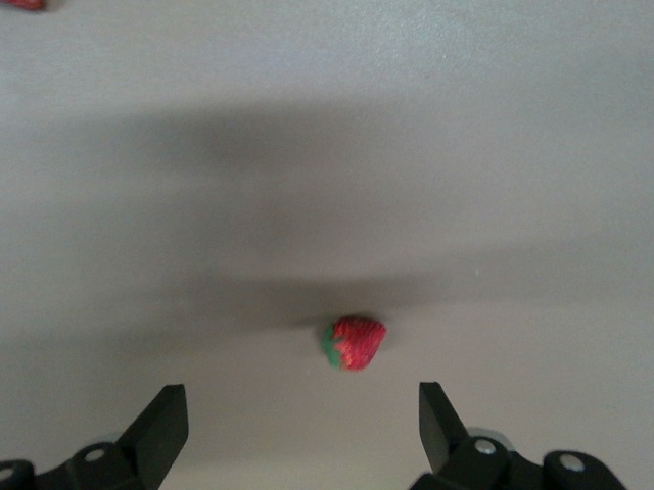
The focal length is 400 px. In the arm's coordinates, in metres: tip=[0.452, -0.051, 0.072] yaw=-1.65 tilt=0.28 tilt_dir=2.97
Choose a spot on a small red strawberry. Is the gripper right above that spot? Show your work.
Small red strawberry: at (351, 342)
Where the gripper would land: (314, 290)
Error right in the picture ≈ 0.023 m
Error up in the picture ≈ -0.026 m
Picture right, in the arm's axes = (cos(yaw), sin(yaw)) = (cos(-1.65), sin(-1.65)) = (-0.079, -0.997)
Picture up, in the arm's axes = (-sin(yaw), cos(yaw)) = (0.997, -0.079)
Move = error right × picture right + error up × picture up = 0.023 × (-0.079, -0.997) + (-0.026) × (0.997, -0.079) = (-0.028, -0.021) m
New position = tip + move = (0.452, -0.051) + (-0.028, -0.021) = (0.424, -0.072) m
Distance to move = √((-0.028)² + (-0.021)²) = 0.035 m
Lined up (within 0.02 m)? 0.035 ≥ 0.02, so no
